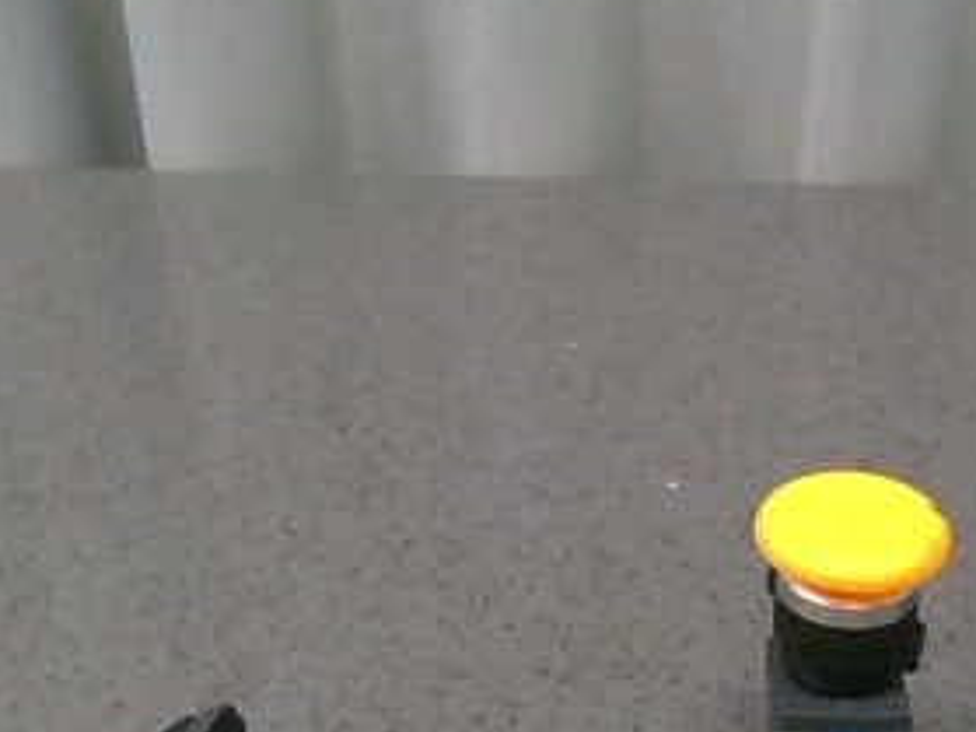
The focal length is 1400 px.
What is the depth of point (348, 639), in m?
0.361
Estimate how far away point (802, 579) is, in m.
0.262
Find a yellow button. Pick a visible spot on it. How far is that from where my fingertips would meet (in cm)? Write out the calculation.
Where the fingertips would meet: at (801, 701), depth ≈ 10.2 cm
Yellow button: at (851, 534), depth ≈ 27.0 cm
Forward = object depth - fingertip depth = 27.0 - 10.2 = 16.8 cm
Right of the fingertips ≈ 2.7 cm
Down from the fingertips ≈ -0.2 cm
Distance = √(forward² + right² + down²) = √(16.8² + 2.7² + (-0.2)²) = 17.0 cm
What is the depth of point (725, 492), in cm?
42.7
